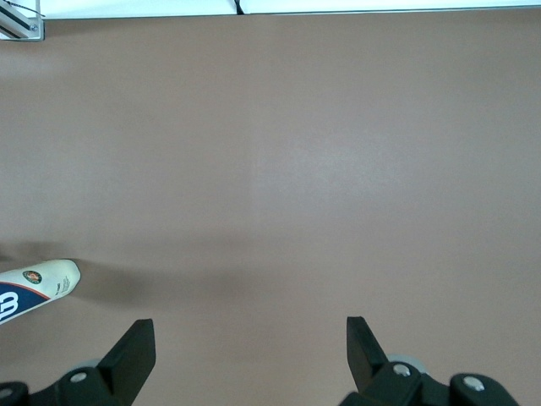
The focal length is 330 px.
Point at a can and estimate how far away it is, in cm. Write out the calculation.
Location: (38, 288)
Edge pixels: (26, 267), (43, 304)
Size in the image = √((43 − 26)² + (304 − 267)²) = 41 px
Actual size ≈ 6.5 cm
Distance = focal length × actual size / size in the image = 330 × 6.5 / 41 = 52.3 cm
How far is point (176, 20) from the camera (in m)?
0.624
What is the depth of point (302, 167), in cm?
62.6
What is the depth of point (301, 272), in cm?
63.2
